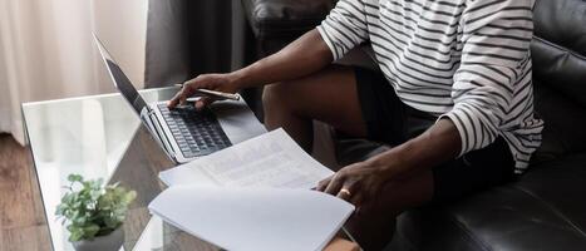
1. What distance is there between the laptop screen at (121, 79) and the black shorts at (418, 122)?
about 2.0 ft
2. What distance is there between the printed document at (254, 166) and the laptop at (171, 123)?
about 0.9 ft
3. Actual length of the laptop at (171, 123), please.
about 1.0 ft
4. How far away does the printed document at (254, 166) sit from the point where this was shot?
about 6.5 ft
5. distance from camera to the laptop at (171, 123)?
about 7.2 ft
